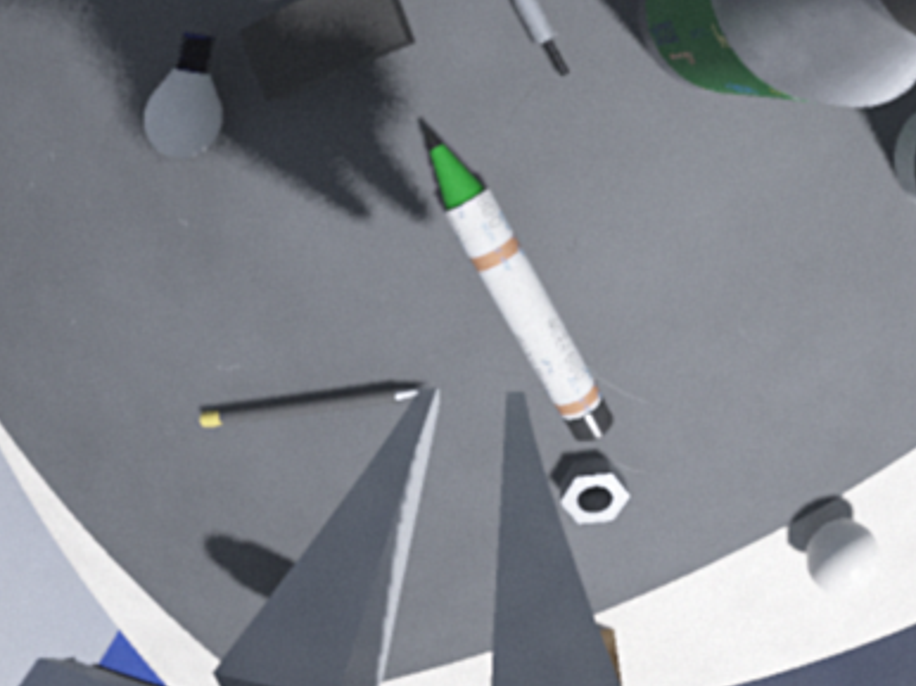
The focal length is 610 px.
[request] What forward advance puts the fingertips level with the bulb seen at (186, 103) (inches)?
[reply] Approx. 2.1 inches
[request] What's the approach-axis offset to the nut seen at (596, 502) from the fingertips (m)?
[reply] Approx. 0.079 metres
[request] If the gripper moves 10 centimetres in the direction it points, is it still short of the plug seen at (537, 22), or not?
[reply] No
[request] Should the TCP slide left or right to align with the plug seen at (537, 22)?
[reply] Right
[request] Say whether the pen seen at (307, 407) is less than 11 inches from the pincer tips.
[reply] Yes
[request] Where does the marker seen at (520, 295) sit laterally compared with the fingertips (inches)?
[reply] Right: 0.5 inches
